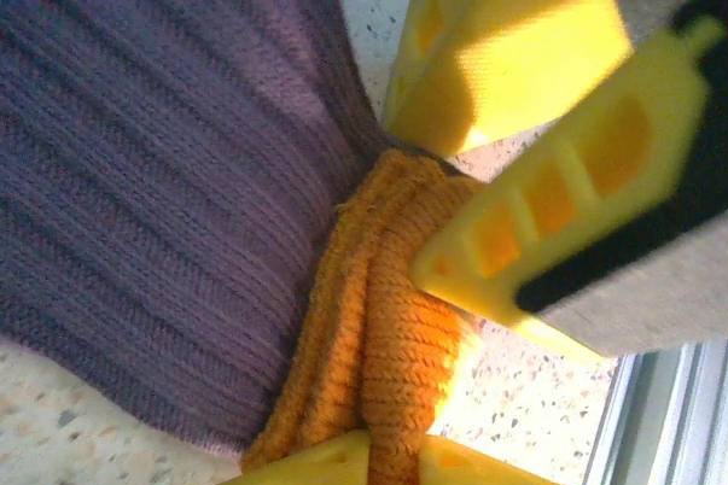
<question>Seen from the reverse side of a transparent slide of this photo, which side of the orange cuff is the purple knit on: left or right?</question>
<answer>right</answer>
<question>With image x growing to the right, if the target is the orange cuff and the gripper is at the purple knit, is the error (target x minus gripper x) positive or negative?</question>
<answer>positive</answer>
